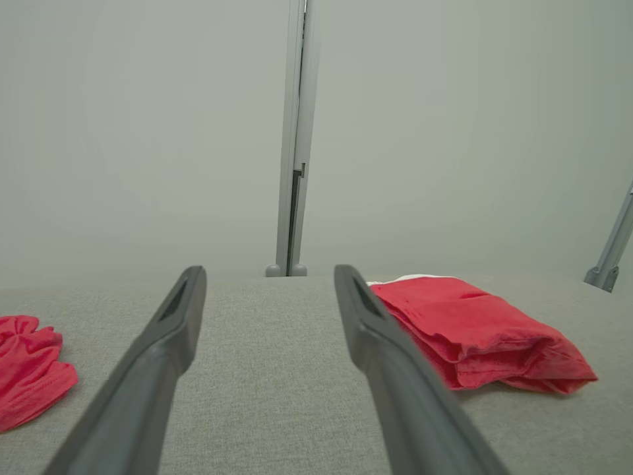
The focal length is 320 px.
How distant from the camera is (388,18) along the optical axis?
73.3 cm

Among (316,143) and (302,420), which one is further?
(316,143)

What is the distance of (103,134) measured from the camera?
64.4cm

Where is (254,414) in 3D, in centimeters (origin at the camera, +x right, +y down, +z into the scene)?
(-4.9, 14.2, 24.8)

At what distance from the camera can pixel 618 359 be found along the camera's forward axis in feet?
1.241

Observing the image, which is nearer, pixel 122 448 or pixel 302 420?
pixel 122 448

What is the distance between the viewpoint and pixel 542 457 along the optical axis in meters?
0.250

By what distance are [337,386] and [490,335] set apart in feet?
0.449

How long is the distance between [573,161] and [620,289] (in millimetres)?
547

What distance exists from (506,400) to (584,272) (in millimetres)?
1078

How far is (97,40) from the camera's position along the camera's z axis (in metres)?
0.589

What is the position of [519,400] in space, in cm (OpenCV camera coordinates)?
(18.2, 14.6, 30.0)

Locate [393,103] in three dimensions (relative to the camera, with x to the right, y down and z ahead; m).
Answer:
(0.180, -0.314, 0.797)

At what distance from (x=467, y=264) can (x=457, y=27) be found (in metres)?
0.612

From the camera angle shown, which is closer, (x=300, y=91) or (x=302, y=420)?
(x=302, y=420)

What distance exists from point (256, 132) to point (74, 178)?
0.414m

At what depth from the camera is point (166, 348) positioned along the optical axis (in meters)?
0.069

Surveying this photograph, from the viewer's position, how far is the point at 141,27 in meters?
0.606

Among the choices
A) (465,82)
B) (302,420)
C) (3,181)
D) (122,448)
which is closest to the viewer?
(122,448)

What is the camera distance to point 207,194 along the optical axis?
0.749 meters

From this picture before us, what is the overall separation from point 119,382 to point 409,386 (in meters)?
0.058

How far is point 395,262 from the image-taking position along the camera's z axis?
0.949 m

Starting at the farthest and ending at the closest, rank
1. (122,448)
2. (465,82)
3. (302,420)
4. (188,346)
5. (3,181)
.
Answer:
(465,82), (3,181), (302,420), (188,346), (122,448)
